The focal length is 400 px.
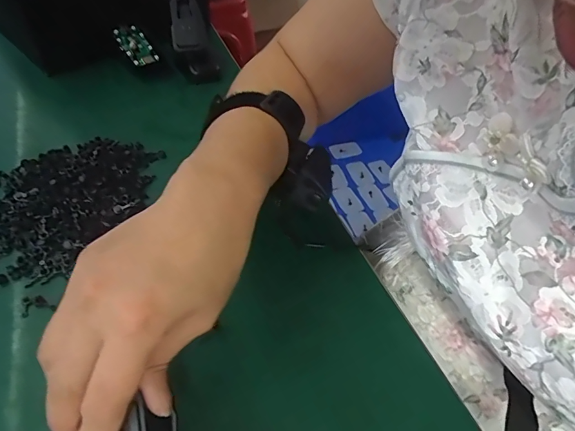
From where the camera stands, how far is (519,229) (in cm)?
19.7

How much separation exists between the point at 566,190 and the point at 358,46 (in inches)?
8.26

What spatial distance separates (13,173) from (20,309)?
130mm

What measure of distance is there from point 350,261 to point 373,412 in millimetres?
114

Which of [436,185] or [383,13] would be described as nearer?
[436,185]

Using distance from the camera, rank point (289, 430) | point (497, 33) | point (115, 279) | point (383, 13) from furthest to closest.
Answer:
point (289, 430) > point (383, 13) > point (497, 33) > point (115, 279)

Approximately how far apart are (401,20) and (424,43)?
0.023m

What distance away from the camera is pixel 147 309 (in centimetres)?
16.3

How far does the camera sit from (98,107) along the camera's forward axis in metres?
0.414

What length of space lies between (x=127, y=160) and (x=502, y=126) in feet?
0.975

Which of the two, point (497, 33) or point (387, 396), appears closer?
point (497, 33)

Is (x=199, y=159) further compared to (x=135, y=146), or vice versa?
(x=135, y=146)

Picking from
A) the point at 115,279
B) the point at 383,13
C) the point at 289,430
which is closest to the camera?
the point at 115,279

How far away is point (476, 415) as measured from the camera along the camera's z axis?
10.43 inches

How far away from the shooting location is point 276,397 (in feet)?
1.012

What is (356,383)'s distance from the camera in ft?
1.012

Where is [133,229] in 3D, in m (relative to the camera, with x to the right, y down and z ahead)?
(-0.074, 0.007, 0.192)

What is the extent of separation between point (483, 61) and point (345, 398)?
0.813 ft

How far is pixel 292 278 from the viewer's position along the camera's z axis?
0.314 metres

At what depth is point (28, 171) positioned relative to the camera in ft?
1.091

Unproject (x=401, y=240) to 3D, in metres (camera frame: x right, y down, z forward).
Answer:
(0.096, 0.021, 0.336)

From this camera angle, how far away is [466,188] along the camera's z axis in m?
0.213

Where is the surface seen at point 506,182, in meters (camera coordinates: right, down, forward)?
(0.113, -0.017, 0.206)
